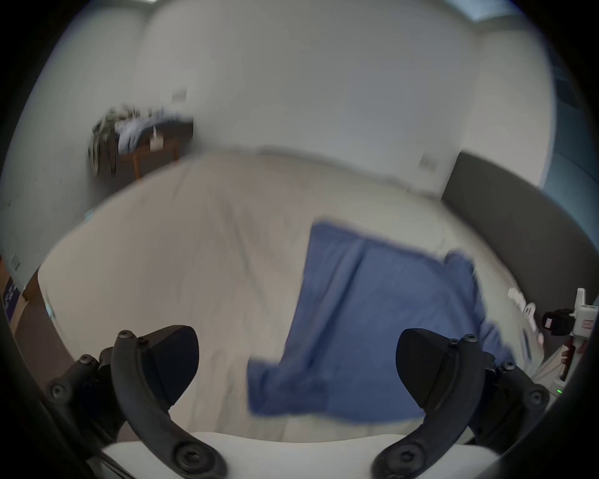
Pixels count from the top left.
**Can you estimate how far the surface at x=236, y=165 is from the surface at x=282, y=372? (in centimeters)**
Approximately 97.1 centimeters

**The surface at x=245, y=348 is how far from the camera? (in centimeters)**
Approximately 23.4 centimeters

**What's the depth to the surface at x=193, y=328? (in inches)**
Approximately 9.4 inches

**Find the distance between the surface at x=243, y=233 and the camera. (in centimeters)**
Approximately 44.5 centimeters

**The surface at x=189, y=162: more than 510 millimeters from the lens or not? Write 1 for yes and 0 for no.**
1

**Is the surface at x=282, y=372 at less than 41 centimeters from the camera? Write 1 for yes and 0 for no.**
1

